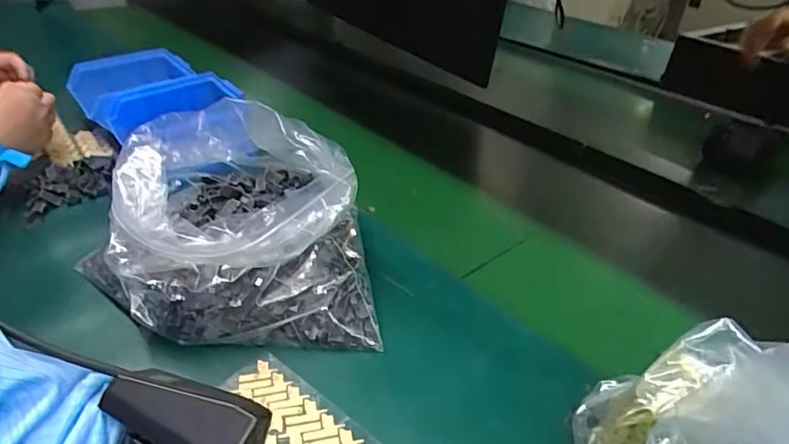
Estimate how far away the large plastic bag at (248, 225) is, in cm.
43.5
